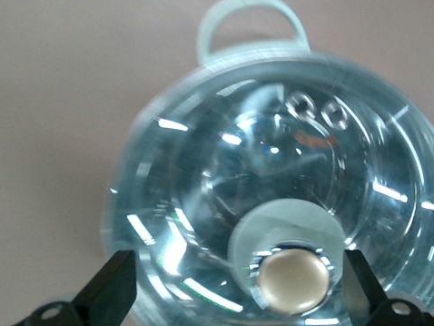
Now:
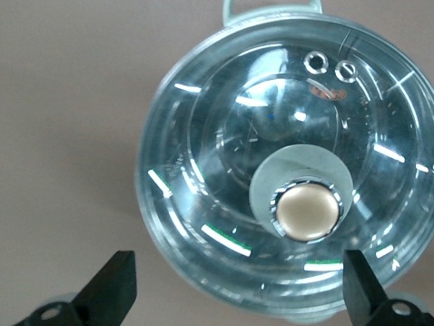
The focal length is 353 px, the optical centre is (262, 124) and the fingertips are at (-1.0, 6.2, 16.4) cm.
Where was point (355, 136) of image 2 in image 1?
[353, 175]
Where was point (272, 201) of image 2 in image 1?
[255, 264]
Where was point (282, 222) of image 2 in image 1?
[266, 291]
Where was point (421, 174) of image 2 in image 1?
[428, 212]
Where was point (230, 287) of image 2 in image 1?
out of view
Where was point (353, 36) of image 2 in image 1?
[344, 75]
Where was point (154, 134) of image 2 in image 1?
[133, 176]
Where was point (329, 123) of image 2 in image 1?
[324, 161]
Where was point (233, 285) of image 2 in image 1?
out of view
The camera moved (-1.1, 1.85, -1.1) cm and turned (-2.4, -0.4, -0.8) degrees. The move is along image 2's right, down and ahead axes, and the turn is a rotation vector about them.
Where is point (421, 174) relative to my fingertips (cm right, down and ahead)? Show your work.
In image 1: (428, 212)
Lens distortion: small
With the camera's turn undone = (428, 212) rotated by (2.4, 0.4, 0.8) degrees = (428, 199)
Disparity in y = 199 − 174 = 25 px
Pixels from centre = 199 − 124 = 75 px
Depth = (focal length × move down − pixels from centre × move ahead) / disparity = (353 × 1.85 − 75 × (-1.1)) / 25 = (653.05 − (-82.5)) / 25 = 735.55 / 25 = 29.4 cm
Right of the camera ≈ 13.4 cm
Down from the camera ≈ 4.2 cm
Offset = (right, down, depth) − fingertips = (13.4, 4.2, 29.4) − (-1.0, 6.2, 16.4) = (14.4, -2.0, 13.0) cm
Between the fingers? no
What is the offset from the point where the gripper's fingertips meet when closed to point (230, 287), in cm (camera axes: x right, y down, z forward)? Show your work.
In image 1: out of view, so can't triangulate
Estimated depth ≈ 29.9 cm
Right of the camera = (x − centre x) × depth / focal length = (230 − 262) × 29.9 / 353 = -2.7 cm
Down from the camera = (y − centre y) × depth / focal length = (287 − 124) × 29.9 / 353 = 13.8 cm
Offset = (right, down, depth) − fingertips = (-2.7, 13.8, 29.9) − (-1.0, 6.2, 16.4) = (-1.7, 7.6, 13.5) cm
Between the fingers? no
